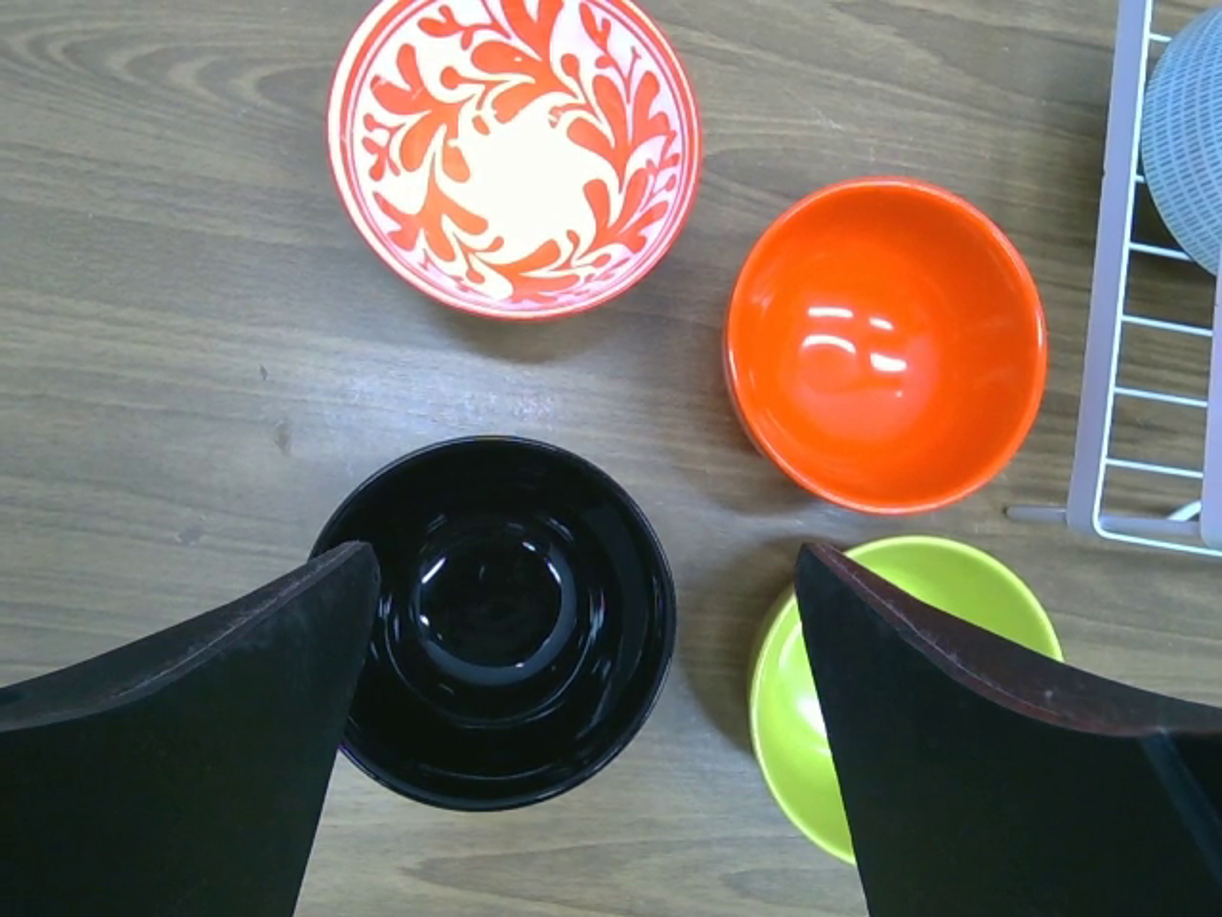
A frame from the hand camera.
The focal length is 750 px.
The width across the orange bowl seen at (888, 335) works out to 11.0 centimeters.
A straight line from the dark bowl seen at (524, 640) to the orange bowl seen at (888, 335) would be 17.3 centimeters long.
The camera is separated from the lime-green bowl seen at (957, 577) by 26.5 centimeters.
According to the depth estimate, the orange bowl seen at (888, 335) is 27.5 centimeters from the camera.
